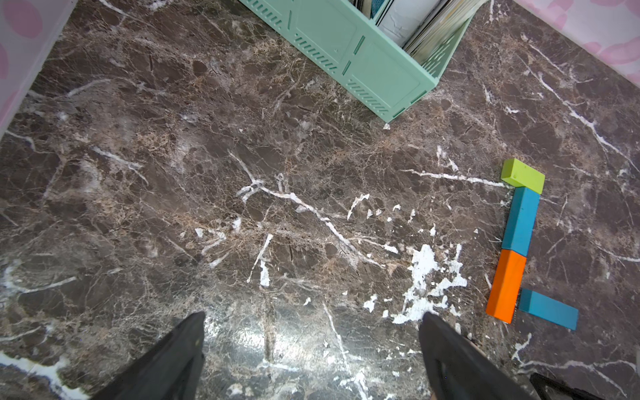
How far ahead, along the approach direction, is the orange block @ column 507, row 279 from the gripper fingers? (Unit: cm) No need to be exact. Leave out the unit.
16
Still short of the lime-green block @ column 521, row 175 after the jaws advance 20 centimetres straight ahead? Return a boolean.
True
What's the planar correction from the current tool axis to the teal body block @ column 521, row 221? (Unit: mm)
right 296 / down 81
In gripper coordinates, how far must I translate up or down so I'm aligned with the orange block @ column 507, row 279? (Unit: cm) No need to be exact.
down 14
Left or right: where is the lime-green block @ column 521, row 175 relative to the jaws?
right
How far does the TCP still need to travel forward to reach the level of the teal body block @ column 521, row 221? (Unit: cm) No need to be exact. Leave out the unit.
21
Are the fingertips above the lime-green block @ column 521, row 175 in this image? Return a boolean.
False
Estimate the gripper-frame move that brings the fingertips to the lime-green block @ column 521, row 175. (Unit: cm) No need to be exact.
right 30 / down 3 / forward 24
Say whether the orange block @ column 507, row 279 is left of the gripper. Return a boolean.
False
